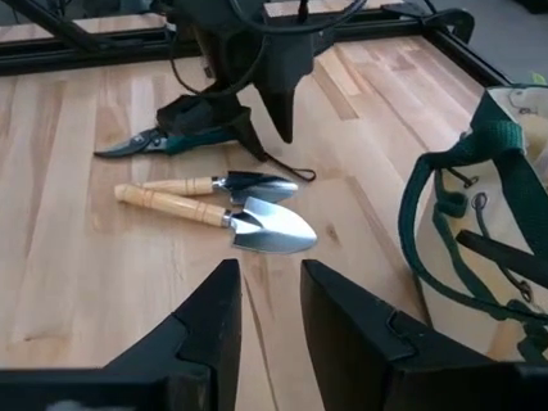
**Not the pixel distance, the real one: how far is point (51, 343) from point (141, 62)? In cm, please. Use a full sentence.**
The estimated distance from point (141, 62) to point (51, 343) is 43.1 centimetres.

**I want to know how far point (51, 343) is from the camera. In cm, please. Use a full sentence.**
The z-distance from the camera to point (51, 343) is 28.0 centimetres.

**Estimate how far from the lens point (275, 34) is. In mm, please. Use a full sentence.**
The camera sees point (275, 34) at a depth of 299 millimetres.

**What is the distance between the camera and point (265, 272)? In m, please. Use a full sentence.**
Relative to the camera, point (265, 272) sits at a depth of 0.334 metres.

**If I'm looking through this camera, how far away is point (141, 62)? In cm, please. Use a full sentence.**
Point (141, 62) sits 58.6 centimetres from the camera.

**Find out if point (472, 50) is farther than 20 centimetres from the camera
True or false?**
True

